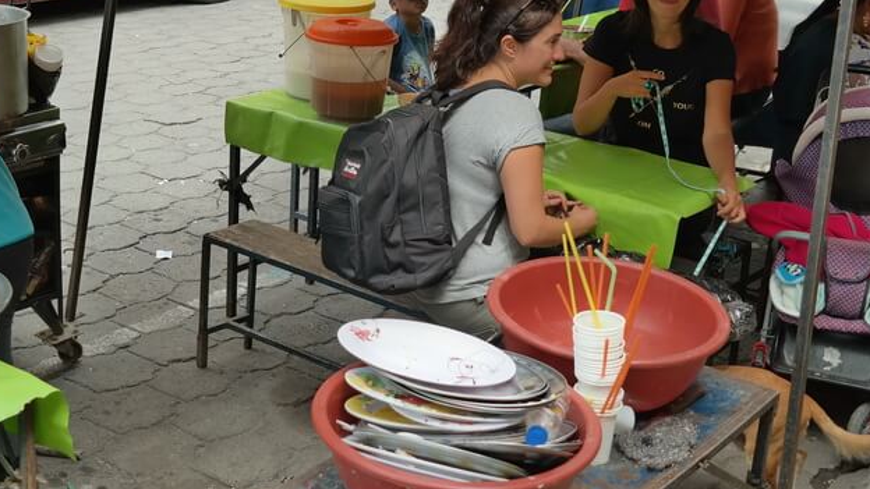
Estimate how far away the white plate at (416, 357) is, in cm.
248.0
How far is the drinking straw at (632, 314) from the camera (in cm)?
276.4
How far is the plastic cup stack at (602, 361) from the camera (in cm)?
258.0
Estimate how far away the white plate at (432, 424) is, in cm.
228.3
